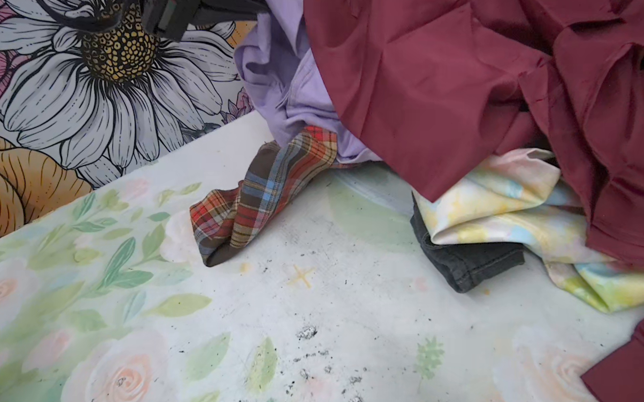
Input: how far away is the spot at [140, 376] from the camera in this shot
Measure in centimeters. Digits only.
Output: 27.0
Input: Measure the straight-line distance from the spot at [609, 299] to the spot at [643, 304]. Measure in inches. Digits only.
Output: 0.8
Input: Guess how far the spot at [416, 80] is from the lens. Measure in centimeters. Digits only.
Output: 23.5
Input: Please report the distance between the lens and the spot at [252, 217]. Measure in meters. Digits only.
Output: 0.341
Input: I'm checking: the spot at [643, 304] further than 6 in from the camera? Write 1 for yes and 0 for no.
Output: 1
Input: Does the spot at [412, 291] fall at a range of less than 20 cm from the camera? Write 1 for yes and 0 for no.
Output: 0
